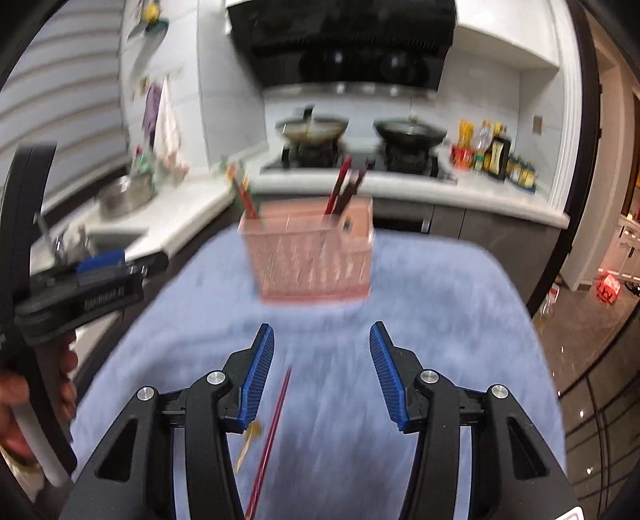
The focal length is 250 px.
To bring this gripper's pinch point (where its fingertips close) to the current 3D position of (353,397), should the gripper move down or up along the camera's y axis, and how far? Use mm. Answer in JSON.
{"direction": "down", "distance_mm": 115}

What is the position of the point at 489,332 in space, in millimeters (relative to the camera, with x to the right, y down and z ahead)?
(262, 99, 314)

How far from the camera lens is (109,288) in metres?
0.109

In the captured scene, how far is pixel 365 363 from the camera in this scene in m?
0.300

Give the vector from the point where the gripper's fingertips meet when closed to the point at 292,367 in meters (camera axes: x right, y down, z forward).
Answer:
(-0.039, 0.091, 0.173)

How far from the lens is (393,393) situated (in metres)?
0.075

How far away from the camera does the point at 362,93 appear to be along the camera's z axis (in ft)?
3.404

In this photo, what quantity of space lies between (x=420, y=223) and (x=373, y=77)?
2.502 feet

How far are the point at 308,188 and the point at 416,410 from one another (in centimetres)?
81.6

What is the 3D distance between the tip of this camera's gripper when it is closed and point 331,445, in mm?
178

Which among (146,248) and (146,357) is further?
(146,248)

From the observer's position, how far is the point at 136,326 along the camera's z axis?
1.189 ft

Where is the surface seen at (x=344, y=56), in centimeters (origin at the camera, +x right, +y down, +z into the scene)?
(10.2, -96.6, 81.3)

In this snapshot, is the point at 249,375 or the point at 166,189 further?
the point at 166,189

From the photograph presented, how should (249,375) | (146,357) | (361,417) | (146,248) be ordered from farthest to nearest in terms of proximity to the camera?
1. (146,248)
2. (146,357)
3. (361,417)
4. (249,375)

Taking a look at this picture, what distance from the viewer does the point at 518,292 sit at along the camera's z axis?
2.923 ft

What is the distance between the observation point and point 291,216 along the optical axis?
0.379 m

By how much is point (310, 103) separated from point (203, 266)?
1094 mm

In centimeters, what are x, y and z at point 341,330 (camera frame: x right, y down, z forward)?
(2.9, 8.9, 34.9)

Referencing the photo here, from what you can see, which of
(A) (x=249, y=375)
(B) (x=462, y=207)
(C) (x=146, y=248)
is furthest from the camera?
(B) (x=462, y=207)

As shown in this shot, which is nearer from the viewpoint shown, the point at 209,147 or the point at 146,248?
the point at 146,248

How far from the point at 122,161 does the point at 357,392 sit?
4.190 feet

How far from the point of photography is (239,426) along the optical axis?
0.061 m

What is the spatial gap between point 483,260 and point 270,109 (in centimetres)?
129.0

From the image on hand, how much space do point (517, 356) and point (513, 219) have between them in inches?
27.36

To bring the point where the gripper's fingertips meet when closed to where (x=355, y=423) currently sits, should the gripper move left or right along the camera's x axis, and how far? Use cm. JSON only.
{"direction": "right", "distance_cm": 3.7}

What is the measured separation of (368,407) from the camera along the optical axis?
25.3 centimetres
